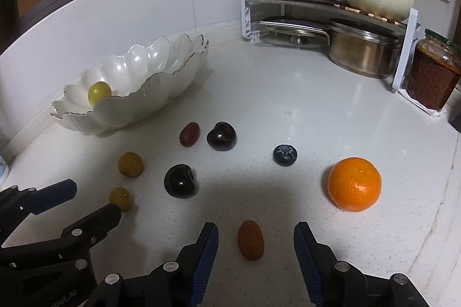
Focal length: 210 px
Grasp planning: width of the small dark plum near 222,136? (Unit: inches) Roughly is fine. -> Approx. 1 in
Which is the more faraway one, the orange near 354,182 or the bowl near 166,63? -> The bowl
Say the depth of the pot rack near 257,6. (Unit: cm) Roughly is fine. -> Approx. 41 cm
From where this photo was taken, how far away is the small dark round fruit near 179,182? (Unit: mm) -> Approx. 157 mm
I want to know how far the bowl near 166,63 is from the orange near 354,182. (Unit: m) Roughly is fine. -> Approx. 0.39 m
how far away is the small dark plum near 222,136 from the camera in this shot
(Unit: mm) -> Approx. 194 mm
